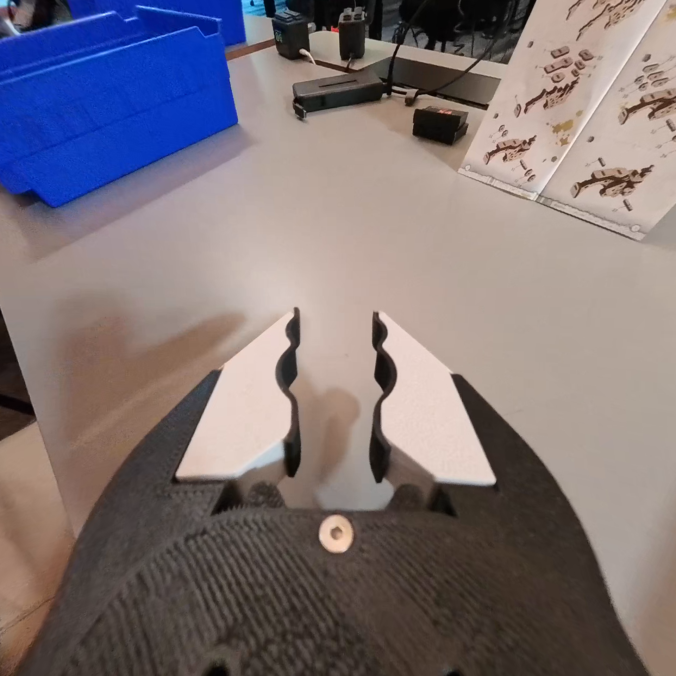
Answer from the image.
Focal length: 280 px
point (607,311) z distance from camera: 202 millimeters.
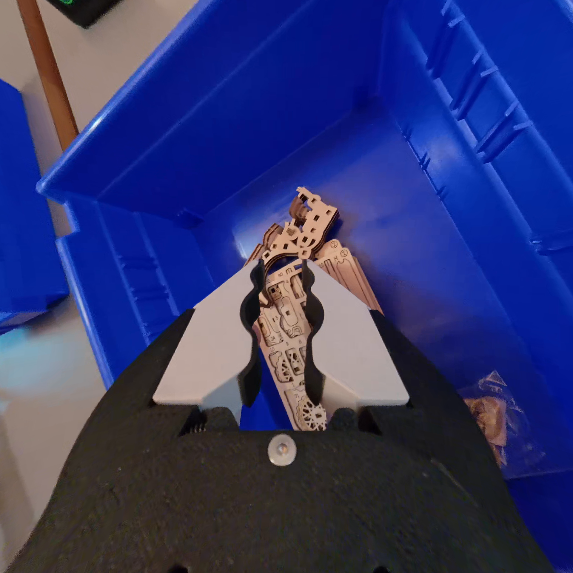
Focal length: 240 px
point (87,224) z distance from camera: 145 millimeters.
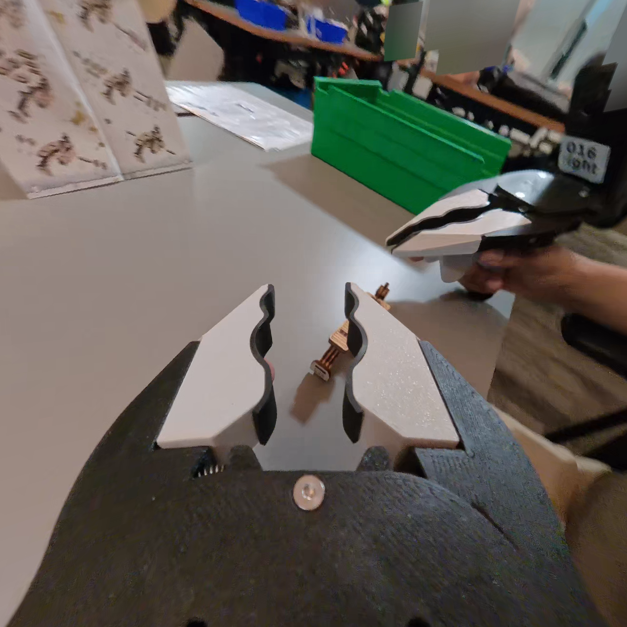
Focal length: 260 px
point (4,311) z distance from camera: 173 millimeters.
